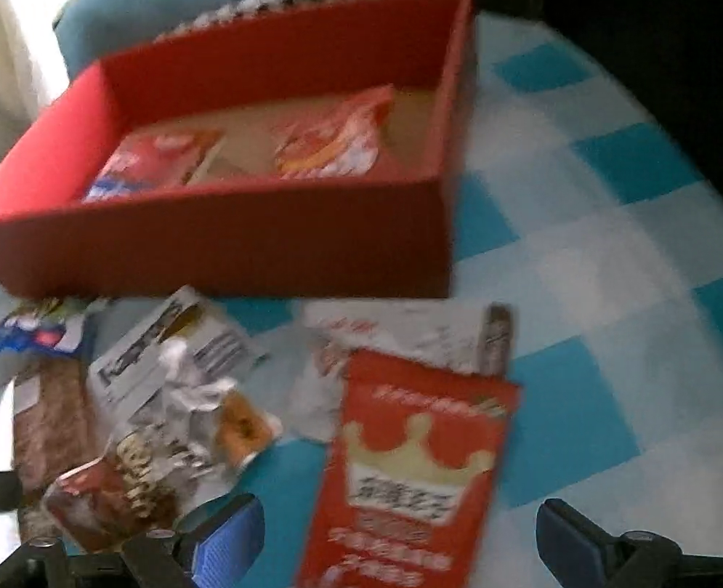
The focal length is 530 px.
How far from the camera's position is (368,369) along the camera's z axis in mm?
194

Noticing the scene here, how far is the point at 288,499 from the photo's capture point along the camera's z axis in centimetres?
19.3

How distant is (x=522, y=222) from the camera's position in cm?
25.0

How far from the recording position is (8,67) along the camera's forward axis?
1.094 ft

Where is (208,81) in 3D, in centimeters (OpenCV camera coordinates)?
(-11.2, -15.8, 36.6)

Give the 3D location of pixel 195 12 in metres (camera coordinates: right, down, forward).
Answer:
(-0.121, -0.207, 0.342)

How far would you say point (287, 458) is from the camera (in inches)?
8.02

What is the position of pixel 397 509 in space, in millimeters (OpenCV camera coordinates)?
(11, 70, 168)

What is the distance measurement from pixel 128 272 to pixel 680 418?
25.8 centimetres

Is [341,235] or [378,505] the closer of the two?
[378,505]

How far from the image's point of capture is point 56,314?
26.4cm

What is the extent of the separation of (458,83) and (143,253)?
16.2 centimetres

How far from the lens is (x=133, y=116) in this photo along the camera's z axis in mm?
399

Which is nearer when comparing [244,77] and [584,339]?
[584,339]

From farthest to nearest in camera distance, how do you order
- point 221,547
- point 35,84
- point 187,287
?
1. point 35,84
2. point 187,287
3. point 221,547

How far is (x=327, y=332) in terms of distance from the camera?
211mm

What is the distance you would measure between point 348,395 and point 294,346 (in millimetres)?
52

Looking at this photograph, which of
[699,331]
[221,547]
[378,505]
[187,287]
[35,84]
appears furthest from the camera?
[35,84]

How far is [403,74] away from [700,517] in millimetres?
302

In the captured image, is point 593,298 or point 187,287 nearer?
point 593,298

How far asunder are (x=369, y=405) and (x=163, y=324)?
111 mm

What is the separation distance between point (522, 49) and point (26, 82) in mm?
364

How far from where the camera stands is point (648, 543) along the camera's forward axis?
0.258 feet
